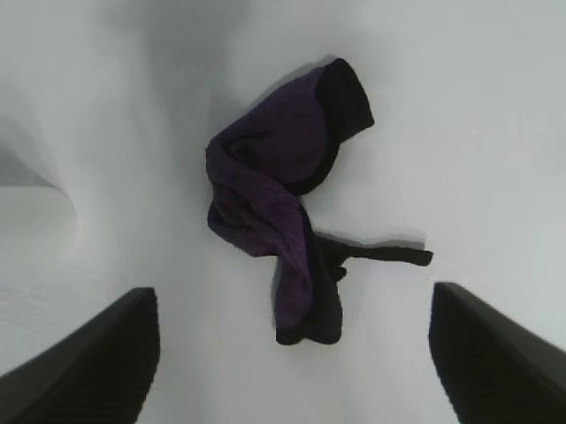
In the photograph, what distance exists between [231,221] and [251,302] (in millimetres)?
56

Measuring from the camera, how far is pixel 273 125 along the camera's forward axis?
0.939ft

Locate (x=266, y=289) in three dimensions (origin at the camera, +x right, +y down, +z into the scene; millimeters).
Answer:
(-13, 57, 298)

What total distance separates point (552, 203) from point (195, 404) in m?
0.257

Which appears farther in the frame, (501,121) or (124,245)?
(124,245)

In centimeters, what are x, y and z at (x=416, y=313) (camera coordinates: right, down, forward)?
(7.9, 6.8, 27.7)

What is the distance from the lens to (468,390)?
10.2 centimetres

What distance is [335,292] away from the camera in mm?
285

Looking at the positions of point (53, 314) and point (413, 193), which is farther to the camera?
point (53, 314)

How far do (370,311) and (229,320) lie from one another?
93 mm

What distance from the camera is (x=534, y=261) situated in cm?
26.0

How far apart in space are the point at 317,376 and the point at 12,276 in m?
0.237

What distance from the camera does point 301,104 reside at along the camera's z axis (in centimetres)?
28.1

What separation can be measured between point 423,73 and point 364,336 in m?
0.164

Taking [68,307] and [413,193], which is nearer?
[413,193]

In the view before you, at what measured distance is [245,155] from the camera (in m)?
0.291

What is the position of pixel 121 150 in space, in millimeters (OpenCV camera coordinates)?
(-115, -36, 318)

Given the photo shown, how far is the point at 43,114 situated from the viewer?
331 millimetres

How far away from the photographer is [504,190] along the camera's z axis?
26.2 centimetres

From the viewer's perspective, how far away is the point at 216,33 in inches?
11.78

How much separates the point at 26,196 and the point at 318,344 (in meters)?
0.236
